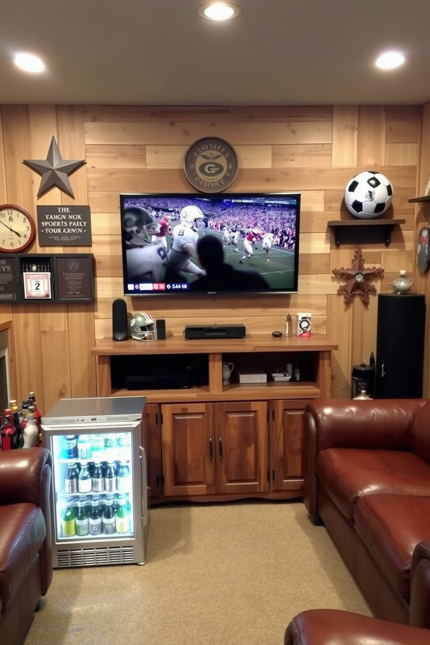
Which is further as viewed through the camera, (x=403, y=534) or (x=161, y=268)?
(x=161, y=268)

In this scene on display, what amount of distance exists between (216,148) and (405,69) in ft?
4.04

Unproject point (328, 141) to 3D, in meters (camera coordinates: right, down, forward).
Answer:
(0.79, -1.25, 3.39)

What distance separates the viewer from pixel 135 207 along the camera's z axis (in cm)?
324

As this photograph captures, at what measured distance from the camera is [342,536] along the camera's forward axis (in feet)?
7.87

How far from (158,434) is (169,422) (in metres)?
0.10

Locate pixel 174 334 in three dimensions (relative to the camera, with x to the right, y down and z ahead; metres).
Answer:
(-0.29, 0.09, 3.46)

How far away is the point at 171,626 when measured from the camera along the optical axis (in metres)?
2.05

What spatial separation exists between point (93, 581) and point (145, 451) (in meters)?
0.72

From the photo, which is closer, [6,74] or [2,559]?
[2,559]

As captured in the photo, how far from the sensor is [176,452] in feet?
10.00

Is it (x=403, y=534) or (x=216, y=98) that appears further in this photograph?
(x=216, y=98)

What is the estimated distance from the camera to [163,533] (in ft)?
9.13

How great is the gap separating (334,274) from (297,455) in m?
1.29

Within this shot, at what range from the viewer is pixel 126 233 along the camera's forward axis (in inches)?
129

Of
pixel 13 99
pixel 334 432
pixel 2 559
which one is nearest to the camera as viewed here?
pixel 2 559

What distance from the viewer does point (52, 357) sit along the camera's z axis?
3447mm

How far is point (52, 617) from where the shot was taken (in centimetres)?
212

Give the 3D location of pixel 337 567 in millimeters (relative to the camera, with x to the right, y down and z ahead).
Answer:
(615, 1233, 2457)

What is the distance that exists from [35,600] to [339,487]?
143 centimetres

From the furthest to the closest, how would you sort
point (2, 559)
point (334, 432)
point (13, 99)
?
point (13, 99) → point (334, 432) → point (2, 559)

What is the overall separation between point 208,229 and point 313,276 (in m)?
0.83

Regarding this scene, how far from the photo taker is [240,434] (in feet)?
10.1
